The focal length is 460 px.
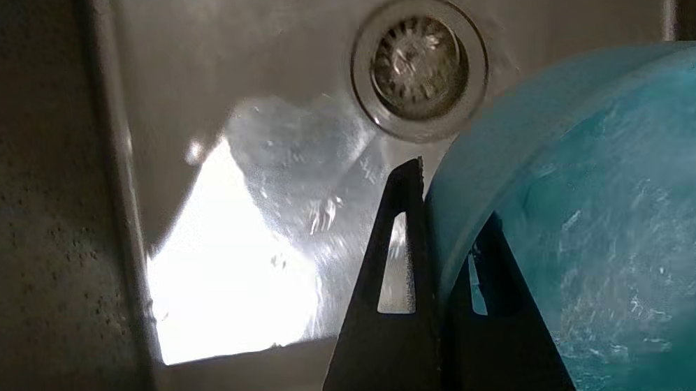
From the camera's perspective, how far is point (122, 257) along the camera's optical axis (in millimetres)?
342

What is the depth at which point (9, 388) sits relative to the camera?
21.6 centimetres

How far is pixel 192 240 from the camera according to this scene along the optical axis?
0.359 metres

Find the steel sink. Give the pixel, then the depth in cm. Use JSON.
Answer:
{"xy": [262, 150], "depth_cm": 35.6}

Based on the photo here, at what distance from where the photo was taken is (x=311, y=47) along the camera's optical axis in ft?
1.155

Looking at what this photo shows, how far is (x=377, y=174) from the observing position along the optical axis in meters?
0.370

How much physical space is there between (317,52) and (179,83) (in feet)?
0.344

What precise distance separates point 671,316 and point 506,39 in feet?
0.910

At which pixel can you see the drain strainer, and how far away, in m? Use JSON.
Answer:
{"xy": [418, 68], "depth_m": 0.362}

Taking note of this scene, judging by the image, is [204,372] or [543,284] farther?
[204,372]

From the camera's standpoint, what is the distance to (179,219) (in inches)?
13.99

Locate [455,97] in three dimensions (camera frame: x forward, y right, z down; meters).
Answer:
(0.369, 0.089, -0.081)

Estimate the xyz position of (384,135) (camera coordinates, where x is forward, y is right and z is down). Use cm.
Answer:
(36.7, 3.0, -4.9)

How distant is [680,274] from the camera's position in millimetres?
154

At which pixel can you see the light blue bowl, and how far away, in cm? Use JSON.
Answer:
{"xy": [641, 233], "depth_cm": 15.5}

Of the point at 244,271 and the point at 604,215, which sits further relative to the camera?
the point at 244,271

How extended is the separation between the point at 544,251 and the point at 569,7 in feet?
0.987

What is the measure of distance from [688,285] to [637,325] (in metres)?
0.023

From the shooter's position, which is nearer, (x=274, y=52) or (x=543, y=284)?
(x=543, y=284)

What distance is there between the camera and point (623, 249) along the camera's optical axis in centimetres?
15.8
